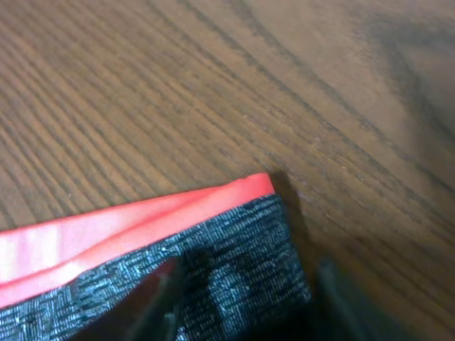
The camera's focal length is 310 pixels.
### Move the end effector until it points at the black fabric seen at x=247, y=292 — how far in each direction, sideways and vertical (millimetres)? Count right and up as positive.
(0, -6)

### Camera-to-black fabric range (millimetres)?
99

